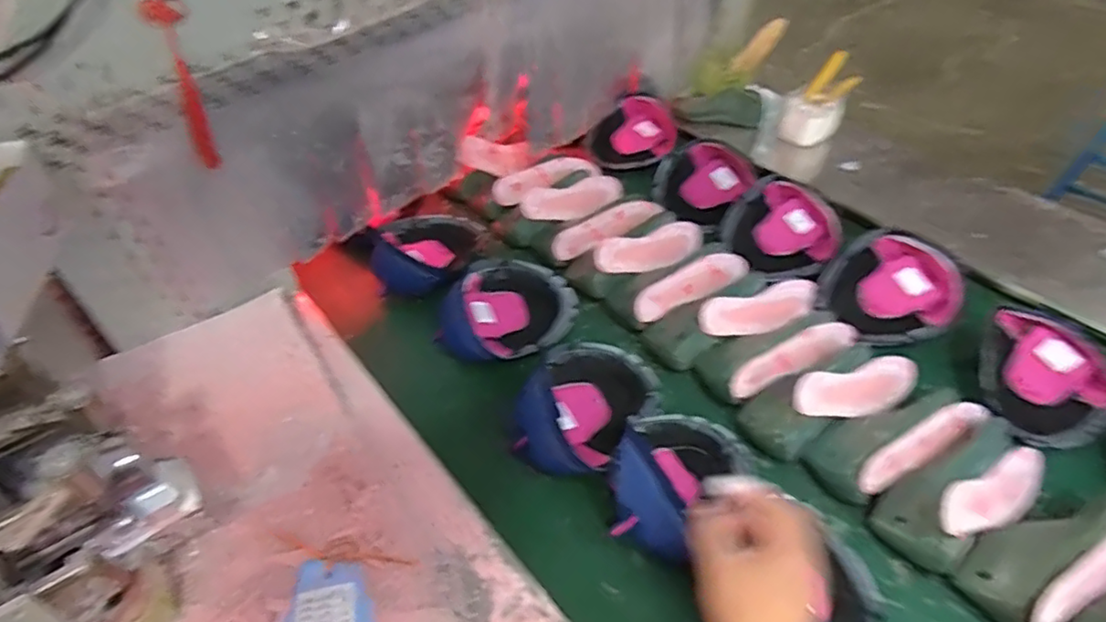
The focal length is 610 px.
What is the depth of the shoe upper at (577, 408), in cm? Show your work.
Opposite edges: (514, 407), (656, 407)
Actual size ≈ 16.9 cm
Apparent size = 656 − 514 = 142 px
Depth = focal length × actual size / apparent size = 610 × 16.9 / 142 = 72.6 cm
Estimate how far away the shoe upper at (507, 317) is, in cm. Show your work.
Opposite edges: (439, 310), (578, 310)
Actual size ≈ 19.3 cm
Apparent size = 578 − 439 = 139 px
Depth = focal length × actual size / apparent size = 610 × 19.3 / 139 = 84.7 cm
